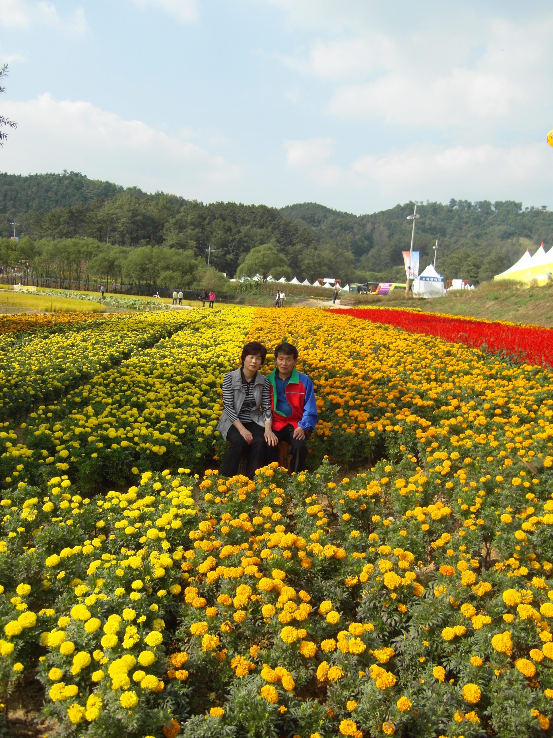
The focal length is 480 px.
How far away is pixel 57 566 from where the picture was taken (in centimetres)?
251

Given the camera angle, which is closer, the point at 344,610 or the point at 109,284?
the point at 344,610

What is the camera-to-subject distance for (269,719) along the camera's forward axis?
1.80 metres

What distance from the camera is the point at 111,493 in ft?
11.0

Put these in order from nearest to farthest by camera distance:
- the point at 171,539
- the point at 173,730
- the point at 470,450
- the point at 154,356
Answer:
the point at 173,730 < the point at 171,539 < the point at 470,450 < the point at 154,356

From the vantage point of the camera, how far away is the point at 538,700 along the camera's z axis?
181cm

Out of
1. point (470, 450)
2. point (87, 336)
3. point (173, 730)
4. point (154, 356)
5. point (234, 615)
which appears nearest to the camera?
point (173, 730)

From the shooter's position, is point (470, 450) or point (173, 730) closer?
point (173, 730)

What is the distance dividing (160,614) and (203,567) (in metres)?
0.30

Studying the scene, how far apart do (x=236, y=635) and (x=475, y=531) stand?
1.49m

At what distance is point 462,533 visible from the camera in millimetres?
2775

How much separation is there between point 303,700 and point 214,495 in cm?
147

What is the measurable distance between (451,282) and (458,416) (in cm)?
7149

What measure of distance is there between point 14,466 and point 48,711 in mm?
2319

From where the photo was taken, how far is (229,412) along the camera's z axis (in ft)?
14.1

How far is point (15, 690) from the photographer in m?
2.05

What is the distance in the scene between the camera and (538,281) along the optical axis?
2439cm

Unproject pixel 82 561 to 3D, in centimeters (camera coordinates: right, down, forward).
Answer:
(-105, 104, 259)

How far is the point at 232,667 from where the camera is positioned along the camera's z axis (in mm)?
2059

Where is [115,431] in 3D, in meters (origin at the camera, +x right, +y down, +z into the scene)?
(-1.42, 0.55, 4.21)

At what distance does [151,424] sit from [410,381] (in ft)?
10.3

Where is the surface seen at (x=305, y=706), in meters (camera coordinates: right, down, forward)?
(0.11, 1.30, 1.84)

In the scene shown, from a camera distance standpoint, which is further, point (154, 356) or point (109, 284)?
point (109, 284)
